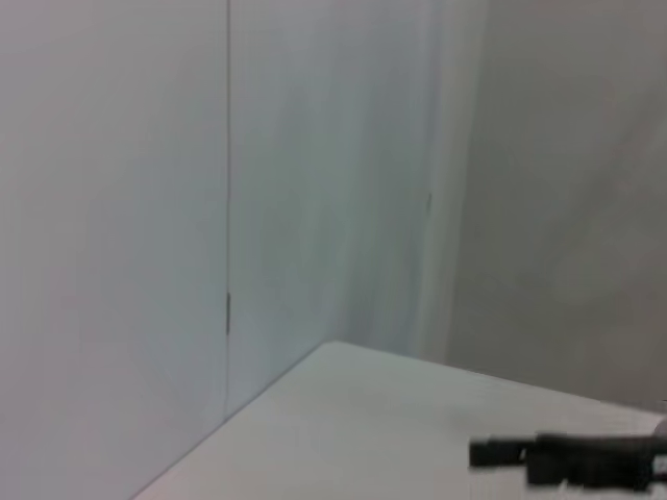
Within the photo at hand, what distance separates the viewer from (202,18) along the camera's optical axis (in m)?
0.52

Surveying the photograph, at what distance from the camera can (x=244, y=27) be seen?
0.57 metres

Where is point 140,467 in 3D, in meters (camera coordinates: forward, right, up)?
(0.562, -0.164, -0.188)

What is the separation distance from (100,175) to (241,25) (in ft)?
0.68

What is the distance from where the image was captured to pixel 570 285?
1.38 metres

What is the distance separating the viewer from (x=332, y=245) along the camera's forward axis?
0.83m

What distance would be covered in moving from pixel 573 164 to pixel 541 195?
0.09 metres

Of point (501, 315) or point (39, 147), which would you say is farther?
point (501, 315)

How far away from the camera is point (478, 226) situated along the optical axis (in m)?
1.45

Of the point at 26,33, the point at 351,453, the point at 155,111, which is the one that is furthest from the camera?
the point at 351,453

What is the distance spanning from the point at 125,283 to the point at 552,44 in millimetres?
1121

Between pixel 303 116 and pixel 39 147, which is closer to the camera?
pixel 39 147

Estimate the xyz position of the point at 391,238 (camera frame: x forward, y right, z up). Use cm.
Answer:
(104.0, 10.5, 2.5)

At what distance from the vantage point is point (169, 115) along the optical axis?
1.660ft

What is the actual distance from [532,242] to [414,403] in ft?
2.41

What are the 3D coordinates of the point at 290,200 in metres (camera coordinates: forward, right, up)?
(0.705, -0.041, 0.059)

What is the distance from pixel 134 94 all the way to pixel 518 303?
1154 millimetres

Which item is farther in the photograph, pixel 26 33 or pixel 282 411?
pixel 282 411

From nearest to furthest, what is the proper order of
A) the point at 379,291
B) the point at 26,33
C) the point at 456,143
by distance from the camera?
the point at 26,33 → the point at 379,291 → the point at 456,143

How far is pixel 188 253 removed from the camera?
21.98 inches

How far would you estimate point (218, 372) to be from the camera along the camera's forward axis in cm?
64.4

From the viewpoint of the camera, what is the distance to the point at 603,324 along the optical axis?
136.6cm

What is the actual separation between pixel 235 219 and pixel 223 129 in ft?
0.29
